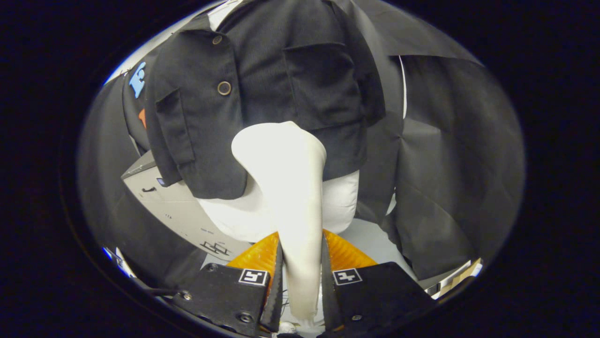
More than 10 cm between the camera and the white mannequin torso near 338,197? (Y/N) Y
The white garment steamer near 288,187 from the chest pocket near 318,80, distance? Around 15.5 cm, point to point.
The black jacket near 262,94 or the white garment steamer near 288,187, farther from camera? The black jacket is more distant.
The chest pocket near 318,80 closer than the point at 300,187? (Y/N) N
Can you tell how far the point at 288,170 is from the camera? The depth is 12.4 cm.
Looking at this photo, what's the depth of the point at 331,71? Roughly 15.1 cm from the viewpoint.
